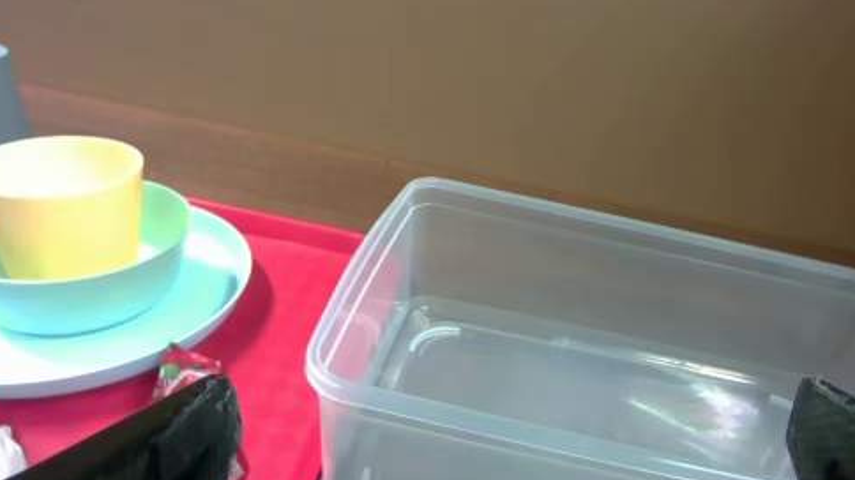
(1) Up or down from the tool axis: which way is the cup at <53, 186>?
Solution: The gripper should go down.
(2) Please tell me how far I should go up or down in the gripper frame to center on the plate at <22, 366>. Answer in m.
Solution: Shift 0.128 m down.
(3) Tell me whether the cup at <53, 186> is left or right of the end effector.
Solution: Left!
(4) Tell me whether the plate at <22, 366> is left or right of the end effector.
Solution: Left!
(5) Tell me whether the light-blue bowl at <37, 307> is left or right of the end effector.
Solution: Left!
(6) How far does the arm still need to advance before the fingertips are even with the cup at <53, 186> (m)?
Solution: That'd be 0.196 m.
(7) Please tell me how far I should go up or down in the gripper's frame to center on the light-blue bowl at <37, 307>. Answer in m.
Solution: You'd move 0.105 m down.
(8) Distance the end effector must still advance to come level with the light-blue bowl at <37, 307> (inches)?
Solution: Looks like 6.7 in.
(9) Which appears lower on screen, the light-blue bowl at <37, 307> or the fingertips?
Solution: In the photo, the fingertips appear lower than the light-blue bowl at <37, 307>.
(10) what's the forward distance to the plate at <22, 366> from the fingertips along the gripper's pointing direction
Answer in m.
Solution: Roughly 0.152 m ahead of the tips.
